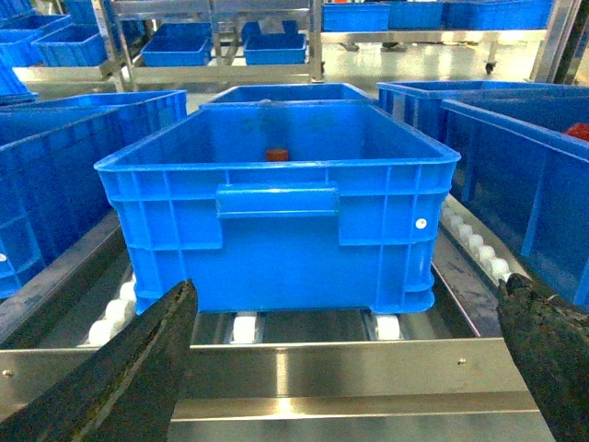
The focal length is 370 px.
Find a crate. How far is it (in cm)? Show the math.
Position in the image: (276, 222)
Edges: (109, 199), (444, 199)
Span in pixels = 444 - 109 = 335 px
True span ≈ 29.5 cm
Distance = focal length · true span / span in pixels = 370 · 29.5 / 335 = 32.6 cm
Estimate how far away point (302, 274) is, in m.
0.351
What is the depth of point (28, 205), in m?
0.437
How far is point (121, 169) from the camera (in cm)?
30.6
